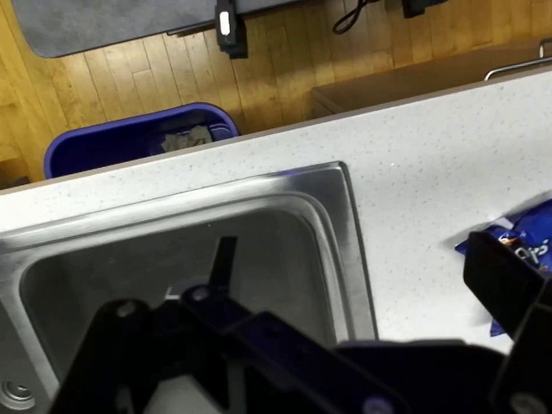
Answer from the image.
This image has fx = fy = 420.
- How far is the blue bin at (131, 123) from me, looking through this camera in centimeters? Format: JSON
- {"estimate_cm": 81.5}
- How much distance separates the camera from the packet at (551, 221) in centimeters? Format: JSON
- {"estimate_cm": 43.6}
- i need the depth for pixel (73, 31)
(Unit: centimeters) Format: JSON
- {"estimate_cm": 40.3}
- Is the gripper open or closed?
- The gripper is open.
- how far between pixel (367, 241) and the packet at (551, 221)
(Unit: centimeters) Format: JSON
- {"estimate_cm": 18.7}
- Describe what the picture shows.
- A dark gripper is held over a speckled white counter with a metal sink and a blue packet, with a blue bin on the wooden floor beyond.
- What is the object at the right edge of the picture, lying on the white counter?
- A shiny blue packet
